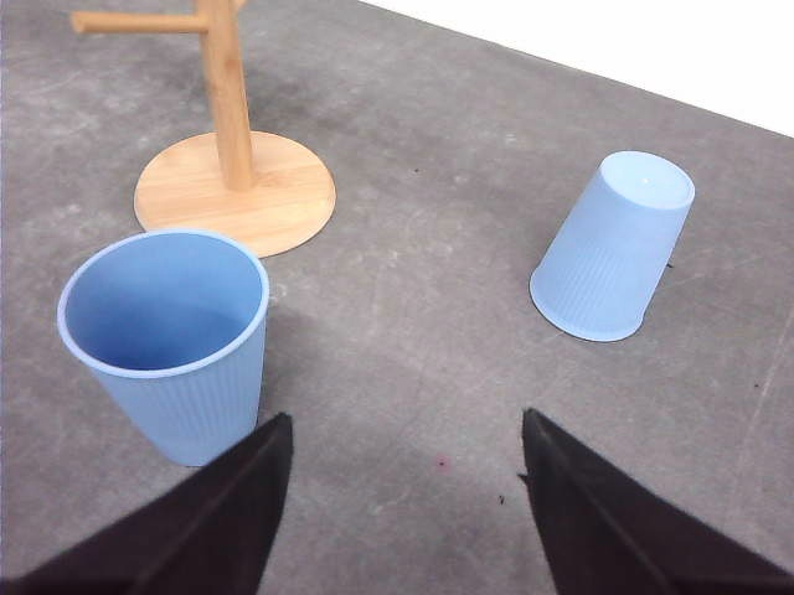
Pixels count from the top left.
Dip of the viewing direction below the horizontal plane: 49 degrees
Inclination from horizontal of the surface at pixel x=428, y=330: 0 degrees
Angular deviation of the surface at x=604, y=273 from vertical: 6 degrees
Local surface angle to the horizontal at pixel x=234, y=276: 82 degrees
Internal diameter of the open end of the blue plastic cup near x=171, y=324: 7.7 cm
